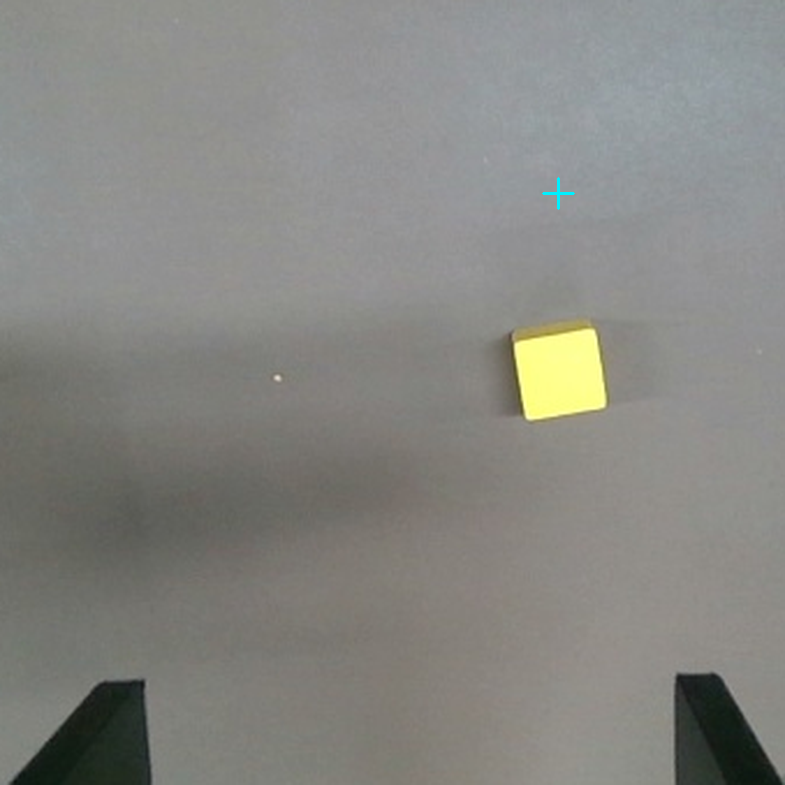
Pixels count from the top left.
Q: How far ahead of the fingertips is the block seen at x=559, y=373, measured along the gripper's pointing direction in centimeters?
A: Around 37.9 cm forward.
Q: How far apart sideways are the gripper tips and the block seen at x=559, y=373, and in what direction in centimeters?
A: Roughly 6.7 cm right.
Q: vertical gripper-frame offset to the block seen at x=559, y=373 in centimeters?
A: Target offset 1.2 cm up.
